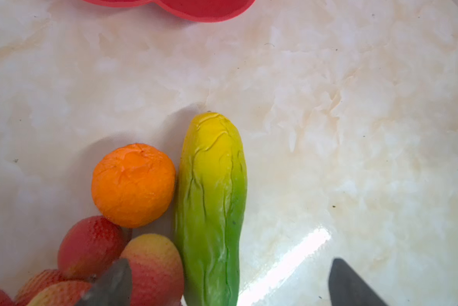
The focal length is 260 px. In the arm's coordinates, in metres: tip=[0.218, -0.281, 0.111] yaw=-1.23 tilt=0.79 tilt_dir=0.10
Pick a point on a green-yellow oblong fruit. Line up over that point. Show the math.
Green-yellow oblong fruit: pixel (212, 215)
Where the gripper would land: (202, 251)
Gap right in the picture ~ 0.005 m
Gap up in the picture ~ 0.018 m
Picture right, in the arm's axes = (cos(yaw), sin(yaw)) = (cos(-1.23), sin(-1.23)) = (0.334, -0.942)
Picture up, in the arm's axes = (-sin(yaw), cos(yaw)) = (0.942, 0.334)
Move = gap right * picture right + gap up * picture up = 0.005 * (0.334, -0.942) + 0.018 * (0.942, 0.334) = (0.019, 0.001) m
Target = tip + move = (0.218, -0.281) + (0.019, 0.001) = (0.237, -0.280) m
Length of the move = sqrt(0.019**2 + 0.001**2) = 0.019 m
Lined up before the move (within 0.02 m)? 0.019 < 0.02, so yes
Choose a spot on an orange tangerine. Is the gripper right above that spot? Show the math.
Orange tangerine: pixel (133, 185)
Where the gripper would land: (202, 251)
Gap right in the picture ~ -0.041 m
Gap up in the picture ~ 0.035 m
Picture right, in the arm's axes = (cos(yaw), sin(yaw)) = (cos(-1.23), sin(-1.23)) = (0.334, -0.942)
Picture up, in the arm's axes = (-sin(yaw), cos(yaw)) = (0.942, 0.334)
Move = gap right * picture right + gap up * picture up = -0.041 * (0.334, -0.942) + 0.035 * (0.942, 0.334) = (0.019, 0.050) m
Target = tip + move = (0.218, -0.281) + (0.019, 0.050) = (0.237, -0.231) m
Length of the move = sqrt(0.019**2 + 0.050**2) = 0.053 m
Lined up (within 0.02 m)? 0.053 >= 0.02, so no
